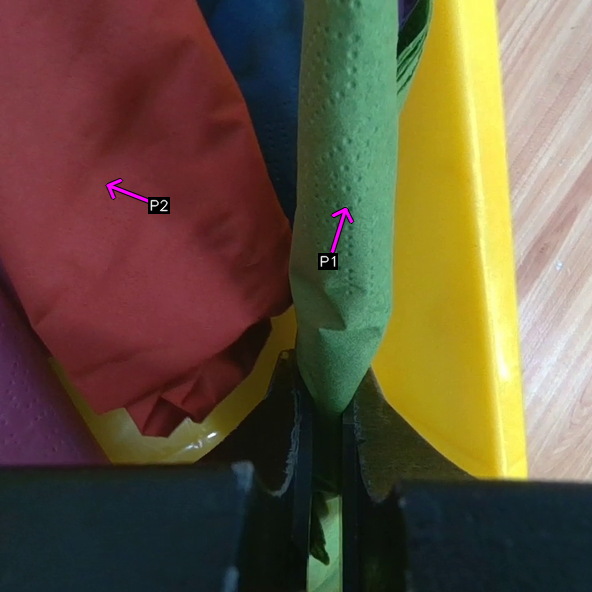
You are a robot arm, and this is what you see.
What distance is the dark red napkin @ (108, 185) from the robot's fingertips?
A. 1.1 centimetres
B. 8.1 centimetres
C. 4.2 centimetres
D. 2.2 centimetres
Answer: B.
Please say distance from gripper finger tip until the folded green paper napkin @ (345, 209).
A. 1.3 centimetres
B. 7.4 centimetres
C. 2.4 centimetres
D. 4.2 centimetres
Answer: B.
